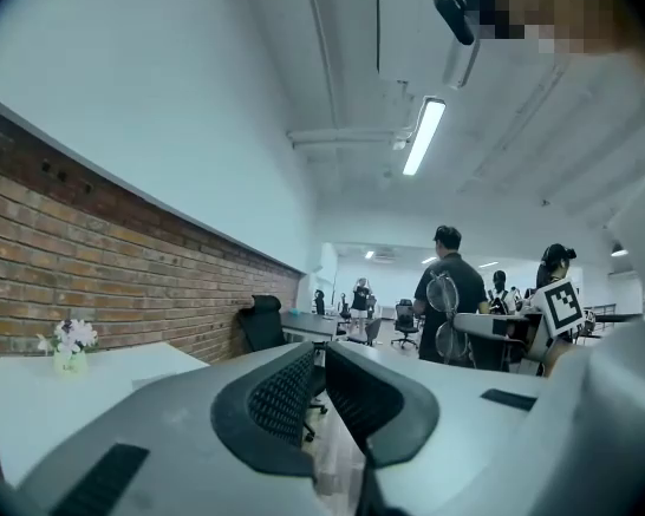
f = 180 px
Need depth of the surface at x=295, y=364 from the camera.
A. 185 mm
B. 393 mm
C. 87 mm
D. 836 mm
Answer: C. 87 mm
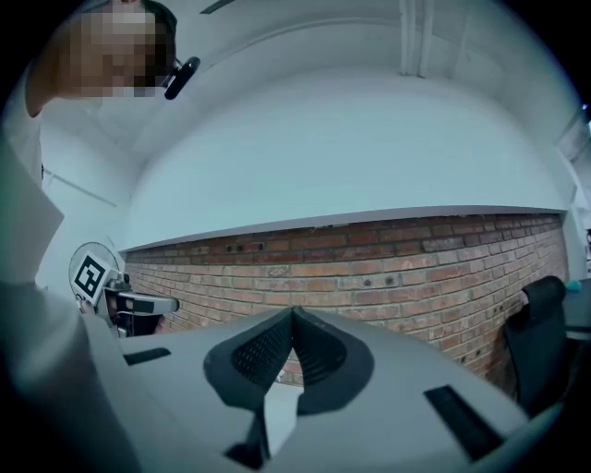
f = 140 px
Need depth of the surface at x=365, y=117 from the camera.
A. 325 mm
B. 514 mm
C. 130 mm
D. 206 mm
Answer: B. 514 mm
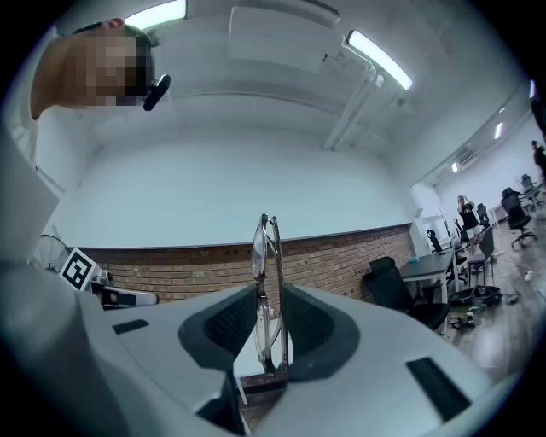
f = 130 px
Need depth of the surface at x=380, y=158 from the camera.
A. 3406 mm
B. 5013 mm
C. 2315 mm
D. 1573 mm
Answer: C. 2315 mm
